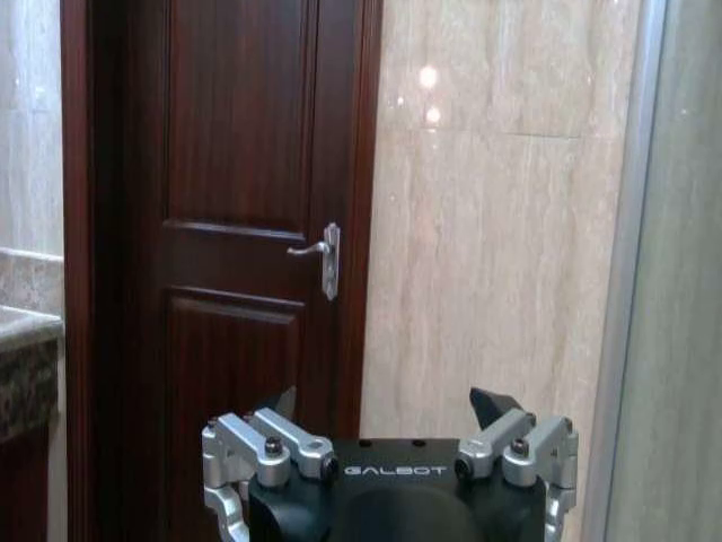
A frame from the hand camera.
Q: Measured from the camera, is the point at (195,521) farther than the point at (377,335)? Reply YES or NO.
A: YES
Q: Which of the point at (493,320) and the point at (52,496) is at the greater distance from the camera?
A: The point at (52,496)
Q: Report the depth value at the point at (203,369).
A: 1040mm
